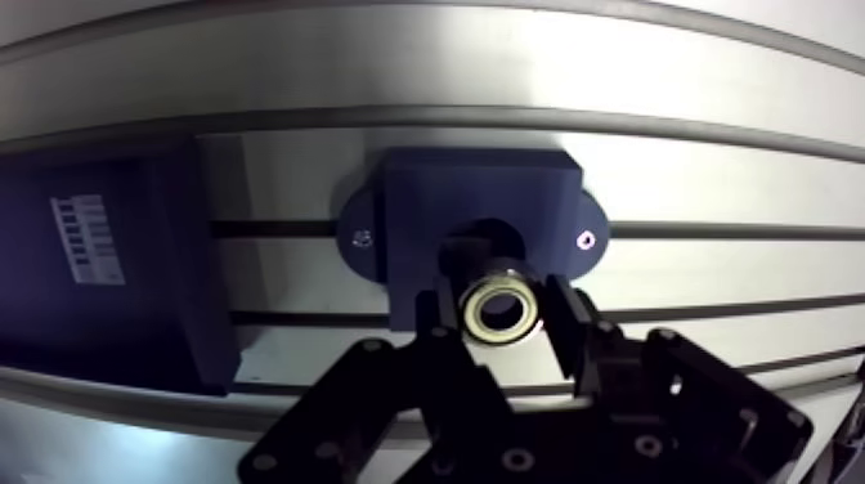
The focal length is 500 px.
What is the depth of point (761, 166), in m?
0.199
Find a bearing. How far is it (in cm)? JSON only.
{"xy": [505, 309], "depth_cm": 18.3}
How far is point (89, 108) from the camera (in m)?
0.188
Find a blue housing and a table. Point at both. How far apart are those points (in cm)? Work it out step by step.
Blue housing: pixel (425, 206), depth ≈ 18.6 cm
Table: pixel (515, 66), depth ≈ 18.3 cm
Difference in the image plane ≈ 6.6 cm
Depth difference = 18.6 - 18.3 = 0.3 cm
Distance = √(difference in the image plane² + depth difference²) = √(6.6² + 0.3²) = 6.6 cm
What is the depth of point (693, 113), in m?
0.189
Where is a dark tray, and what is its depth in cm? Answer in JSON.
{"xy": [89, 283], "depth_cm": 22.3}
